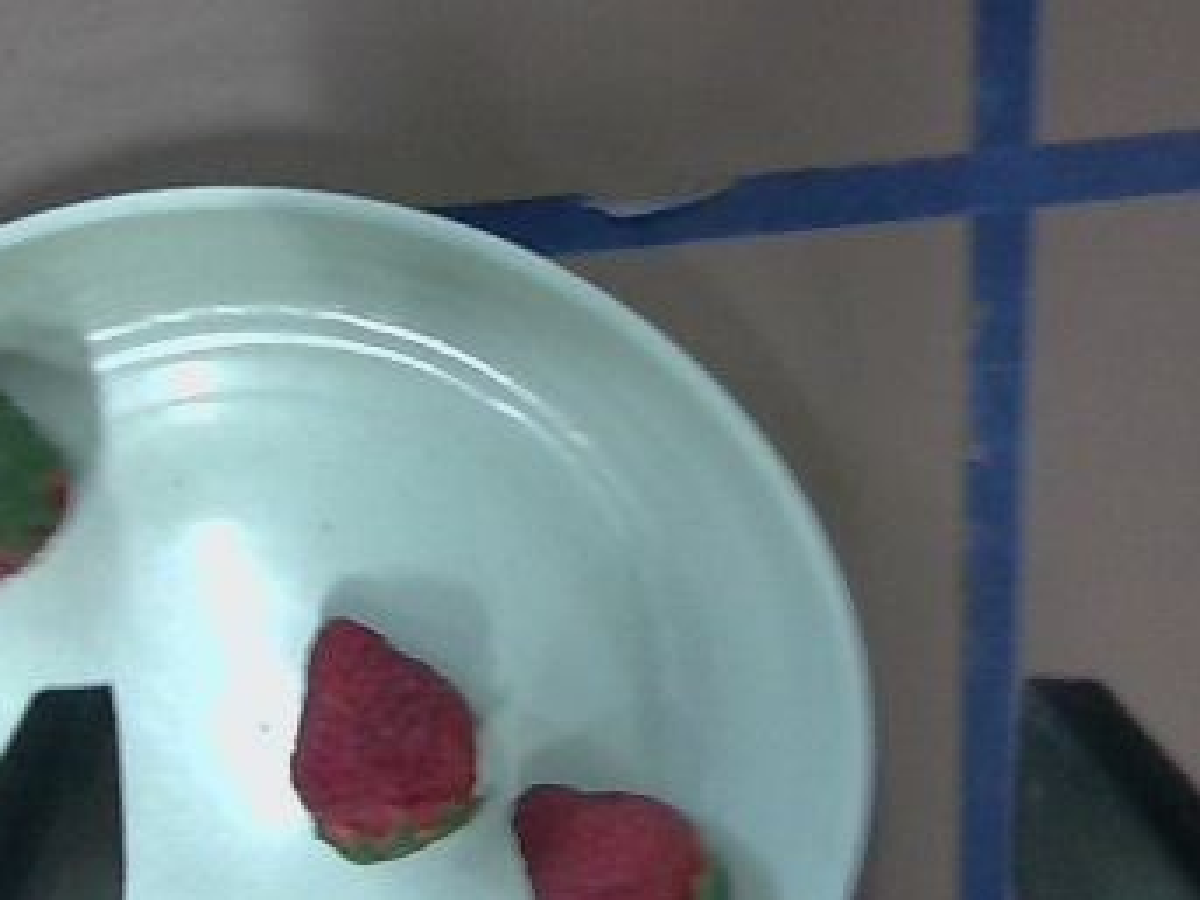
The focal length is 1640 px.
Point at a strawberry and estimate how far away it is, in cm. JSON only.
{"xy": [386, 733], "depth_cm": 27.0}
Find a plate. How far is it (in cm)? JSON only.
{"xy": [323, 400], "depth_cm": 27.3}
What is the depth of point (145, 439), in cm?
27.4
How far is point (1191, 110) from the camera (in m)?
0.266
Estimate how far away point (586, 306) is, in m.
0.257
